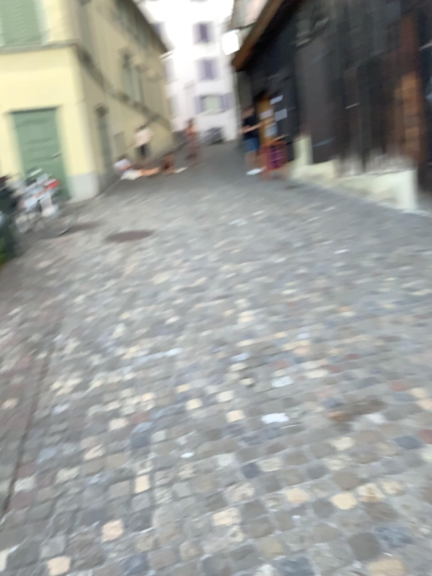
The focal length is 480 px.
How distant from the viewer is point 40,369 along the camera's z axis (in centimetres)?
319

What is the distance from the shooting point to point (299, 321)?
344 cm

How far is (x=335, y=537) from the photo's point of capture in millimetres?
1591

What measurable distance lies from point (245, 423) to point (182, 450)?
0.33 metres

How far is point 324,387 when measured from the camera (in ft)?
8.30

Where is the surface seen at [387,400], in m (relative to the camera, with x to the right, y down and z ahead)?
(0.83, 0.57, 2.34)

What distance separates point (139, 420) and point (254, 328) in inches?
48.6

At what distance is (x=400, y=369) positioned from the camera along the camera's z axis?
8.58 feet

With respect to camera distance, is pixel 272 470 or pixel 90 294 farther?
pixel 90 294

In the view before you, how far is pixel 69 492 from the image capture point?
1.99 m

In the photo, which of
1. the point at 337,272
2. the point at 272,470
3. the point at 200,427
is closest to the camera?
the point at 272,470

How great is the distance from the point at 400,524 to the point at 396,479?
8.8 inches

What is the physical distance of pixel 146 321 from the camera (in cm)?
378

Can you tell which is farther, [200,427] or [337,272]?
[337,272]

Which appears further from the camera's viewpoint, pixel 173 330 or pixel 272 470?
pixel 173 330

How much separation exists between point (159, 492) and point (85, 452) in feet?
1.65

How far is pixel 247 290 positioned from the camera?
425cm

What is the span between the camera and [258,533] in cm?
165

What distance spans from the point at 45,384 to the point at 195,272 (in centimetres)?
231

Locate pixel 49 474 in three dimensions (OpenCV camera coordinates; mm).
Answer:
(-726, 847, 2123)

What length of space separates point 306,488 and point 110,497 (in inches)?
30.3

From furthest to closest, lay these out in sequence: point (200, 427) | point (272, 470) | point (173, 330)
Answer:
point (173, 330) → point (200, 427) → point (272, 470)

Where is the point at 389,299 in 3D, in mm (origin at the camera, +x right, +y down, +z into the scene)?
(1309, 132, 3639)
